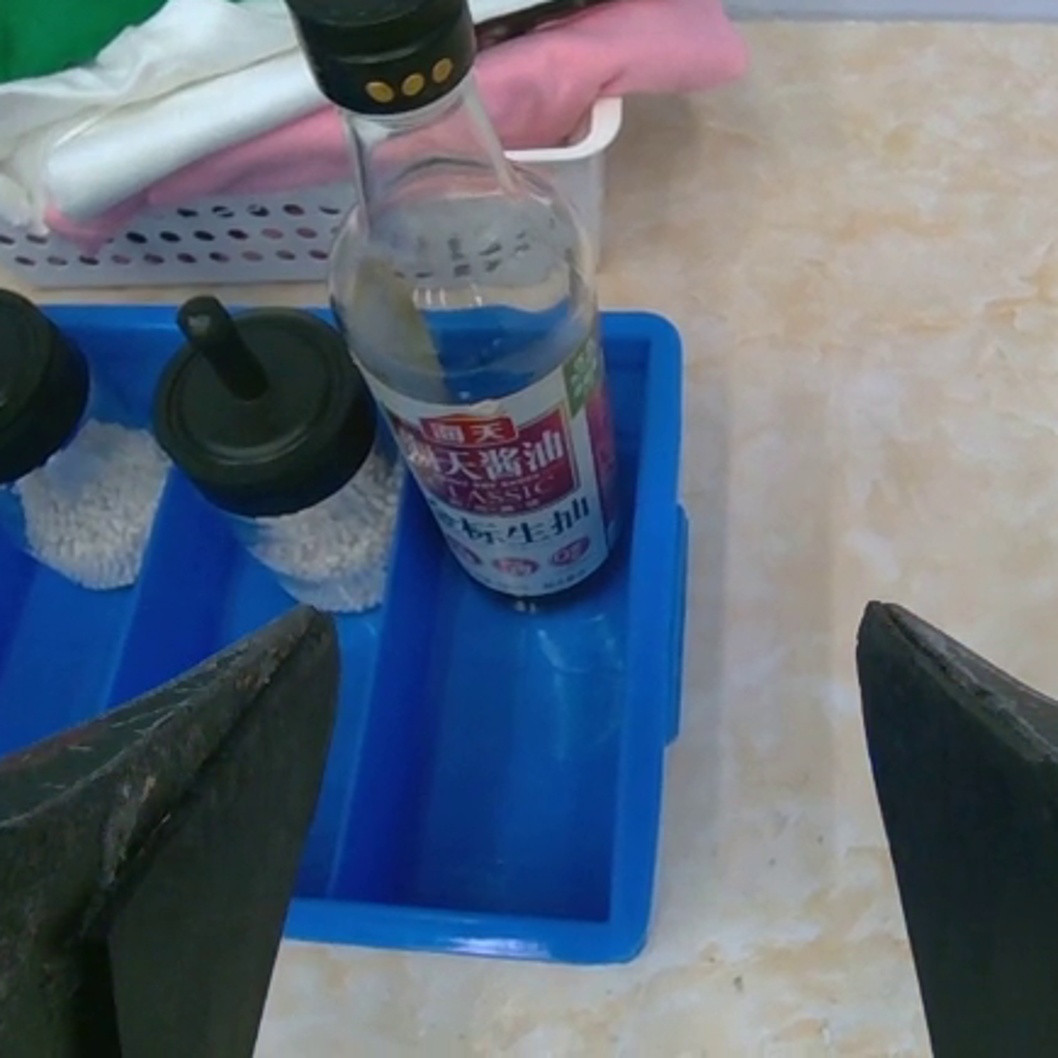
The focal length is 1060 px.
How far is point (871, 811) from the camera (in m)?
0.355
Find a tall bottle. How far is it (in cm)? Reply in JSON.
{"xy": [463, 302], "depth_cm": 23.9}
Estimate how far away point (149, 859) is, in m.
0.088
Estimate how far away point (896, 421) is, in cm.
42.2
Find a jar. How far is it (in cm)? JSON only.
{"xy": [271, 436], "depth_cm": 30.3}
